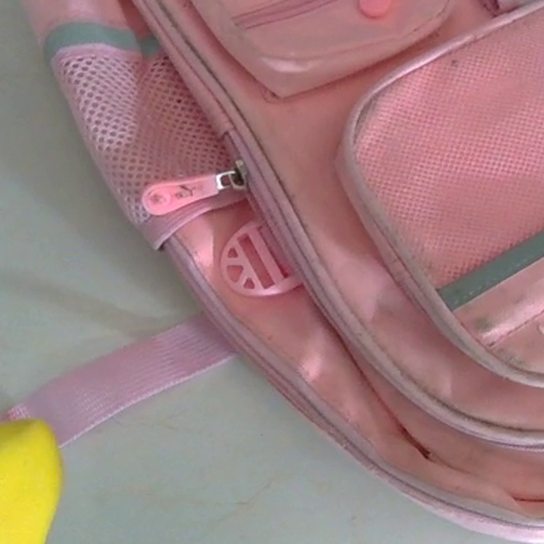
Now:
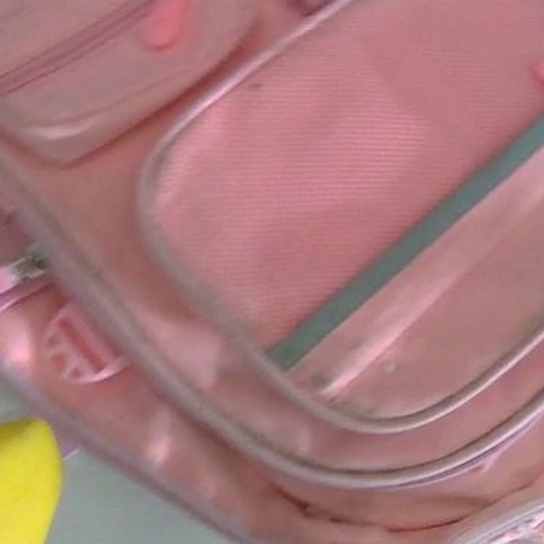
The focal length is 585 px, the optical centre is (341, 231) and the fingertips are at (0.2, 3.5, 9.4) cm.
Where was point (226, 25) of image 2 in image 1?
[432, 9]
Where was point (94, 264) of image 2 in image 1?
[287, 188]
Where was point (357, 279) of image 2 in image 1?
[524, 244]
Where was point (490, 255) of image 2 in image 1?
out of view
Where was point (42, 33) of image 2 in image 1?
out of view
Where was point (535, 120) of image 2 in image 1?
out of view
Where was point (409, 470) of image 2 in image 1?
[539, 433]
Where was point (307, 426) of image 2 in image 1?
[450, 373]
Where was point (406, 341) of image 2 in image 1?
out of view
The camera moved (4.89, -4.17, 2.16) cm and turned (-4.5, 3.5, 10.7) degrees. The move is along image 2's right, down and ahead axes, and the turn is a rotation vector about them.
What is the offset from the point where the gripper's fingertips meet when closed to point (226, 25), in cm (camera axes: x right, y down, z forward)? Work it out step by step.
Match in image 1: (432, 9)
Lens distortion: small
Without the rotation = (432, 9) rotated by (4.5, -3.5, -10.7) degrees = (350, -54)
Disparity in x = 350 − 226 = 124 px
Pixels from centre = 350 − 341 = 9 px
Depth = (focal length × move right − pixels from centre × move ahead) / disparity = (585 × 4.89 − 9 × 2.16) / 124 = (2860.65 − 19.44) / 124 = 2841.21 / 124 = 22.9 cm
Right of the camera = (x − centre x) × depth / focal length = (226 − 341) × 22.9 / 585 = -4.5 cm
Down from the camera = (y − centre y) × depth / focal length = (25 − 231) × 22.9 / 585 = -8.1 cm
Offset = (right, down, depth) − fingertips = (-4.5, -8.1, 22.9) − (0.2, 3.5, 9.4) = (-4.7, -11.6, 13.5) cm
Would closing now pinch that exact spot? no
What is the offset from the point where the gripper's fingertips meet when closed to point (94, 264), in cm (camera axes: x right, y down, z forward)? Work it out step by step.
Match in image 1: (287, 188)
Lens distortion: small
Without the rotation = (287, 188) rotated by (4.5, -3.5, -10.7) degrees = (239, 156)
Disparity in x = 239 − 94 = 145 px
Pixels from centre = 239 − 341 = -102 px
Depth = (focal length × move right − pixels from centre × move ahead) / disparity = (585 × 4.89 − (-102) × 2.16) / 145 = (2860.65 − (-220.32)) / 145 = 3080.97 / 145 = 21.2 cm
Right of the camera = (x − centre x) × depth / focal length = (94 − 341) × 21.2 / 585 = -9.0 cm
Down from the camera = (y − centre y) × depth / focal length = (264 − 231) × 21.2 / 585 = 1.2 cm
Offset = (right, down, depth) − fingertips = (-9.0, 1.2, 21.2) − (0.2, 3.5, 9.4) = (-9.2, -2.3, 11.8) cm
Would closing now pinch that exact spot? no
